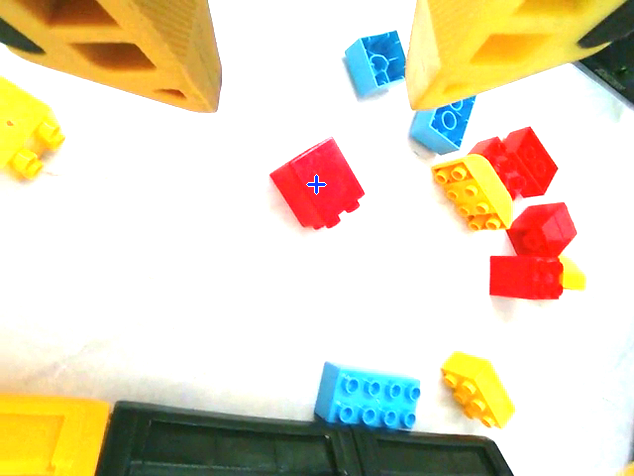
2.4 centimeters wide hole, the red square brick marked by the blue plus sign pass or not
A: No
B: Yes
A

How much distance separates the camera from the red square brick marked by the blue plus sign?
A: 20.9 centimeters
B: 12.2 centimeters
A

